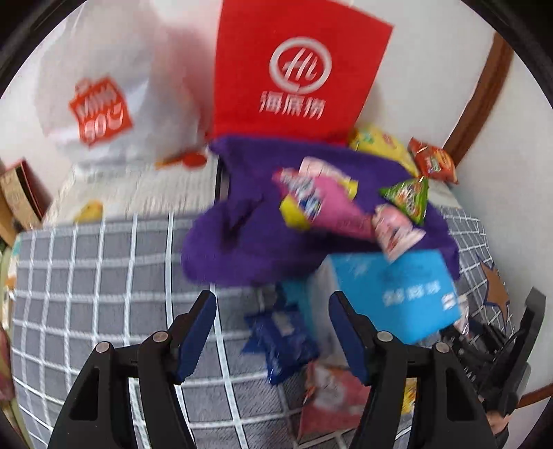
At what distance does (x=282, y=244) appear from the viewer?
0.22 metres

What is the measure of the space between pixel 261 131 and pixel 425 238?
303 millimetres

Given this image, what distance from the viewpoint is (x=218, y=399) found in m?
0.13

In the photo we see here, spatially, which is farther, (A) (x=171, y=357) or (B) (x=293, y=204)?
(B) (x=293, y=204)

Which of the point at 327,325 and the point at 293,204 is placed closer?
the point at 327,325

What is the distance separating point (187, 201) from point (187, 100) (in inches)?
5.92

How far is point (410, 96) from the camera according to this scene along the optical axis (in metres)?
0.34

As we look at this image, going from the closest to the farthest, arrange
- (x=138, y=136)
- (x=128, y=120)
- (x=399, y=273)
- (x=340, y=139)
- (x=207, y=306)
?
(x=207, y=306) → (x=399, y=273) → (x=128, y=120) → (x=138, y=136) → (x=340, y=139)

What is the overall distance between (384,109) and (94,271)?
597mm

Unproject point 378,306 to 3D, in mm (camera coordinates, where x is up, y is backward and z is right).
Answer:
(-50, -140, 80)

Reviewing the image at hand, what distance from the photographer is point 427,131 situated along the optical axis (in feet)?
1.39

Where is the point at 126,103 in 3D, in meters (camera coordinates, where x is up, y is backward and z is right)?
(0.163, -0.168, -0.175)

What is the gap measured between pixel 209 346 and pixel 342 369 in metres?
0.11

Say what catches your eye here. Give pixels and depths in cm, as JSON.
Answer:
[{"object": "red packet", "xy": [328, 394], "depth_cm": 11.0}, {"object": "blue packet", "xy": [280, 342], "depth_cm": 15.1}]

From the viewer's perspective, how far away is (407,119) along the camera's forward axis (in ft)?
1.30

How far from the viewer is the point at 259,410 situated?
131 millimetres

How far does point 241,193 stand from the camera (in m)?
0.25

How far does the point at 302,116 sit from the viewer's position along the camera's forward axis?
27.9 cm
